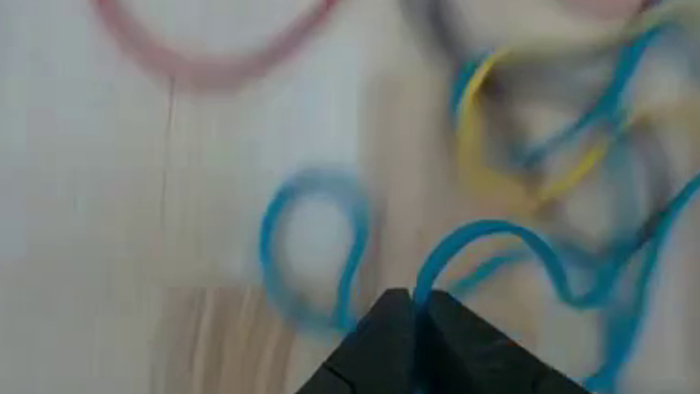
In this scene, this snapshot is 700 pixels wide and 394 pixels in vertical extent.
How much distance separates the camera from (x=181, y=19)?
0.132m

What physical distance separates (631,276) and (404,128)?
0.225ft

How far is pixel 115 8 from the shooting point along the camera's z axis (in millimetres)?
129

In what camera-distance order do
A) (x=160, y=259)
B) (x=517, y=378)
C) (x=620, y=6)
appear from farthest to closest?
1. (x=620, y=6)
2. (x=160, y=259)
3. (x=517, y=378)

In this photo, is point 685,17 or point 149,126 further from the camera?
point 685,17

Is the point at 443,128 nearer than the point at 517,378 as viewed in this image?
No

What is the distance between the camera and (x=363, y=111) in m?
0.138

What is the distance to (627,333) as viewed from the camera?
0.486 feet

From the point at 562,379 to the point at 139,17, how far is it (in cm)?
10.9

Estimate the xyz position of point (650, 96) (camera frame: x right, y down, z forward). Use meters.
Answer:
(0.077, -0.026, 0.154)

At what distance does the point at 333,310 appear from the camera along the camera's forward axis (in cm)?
13.4

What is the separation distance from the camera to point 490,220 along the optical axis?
143 mm

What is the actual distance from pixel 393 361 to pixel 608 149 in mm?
101

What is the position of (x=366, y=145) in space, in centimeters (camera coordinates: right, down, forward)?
(0.4, -1.2, 13.8)

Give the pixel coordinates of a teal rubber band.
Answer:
[545, 269]

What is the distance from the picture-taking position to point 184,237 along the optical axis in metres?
0.128

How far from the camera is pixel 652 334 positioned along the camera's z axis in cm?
15.0

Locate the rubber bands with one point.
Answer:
(586,154)

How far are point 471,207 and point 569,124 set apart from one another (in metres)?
0.033
